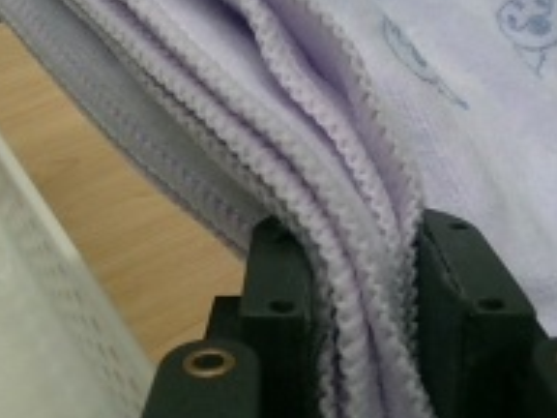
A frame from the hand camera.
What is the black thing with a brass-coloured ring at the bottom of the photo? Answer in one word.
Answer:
Gripper
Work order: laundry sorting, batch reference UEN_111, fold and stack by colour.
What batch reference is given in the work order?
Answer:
UEN_111
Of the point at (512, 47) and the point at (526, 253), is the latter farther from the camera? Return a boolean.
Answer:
false
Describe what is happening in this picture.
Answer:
A black gripper is holding folded layers of pale lilac fabric with thick stitched edges. The fabric has faint blue-grey drawings printed on it. Behind it are a wood-grain surface and part of a white container with small holes.
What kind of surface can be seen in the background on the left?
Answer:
A light brown wood-grain surface
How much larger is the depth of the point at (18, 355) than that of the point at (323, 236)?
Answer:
20.5 cm
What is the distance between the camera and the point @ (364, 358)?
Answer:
8.6 cm
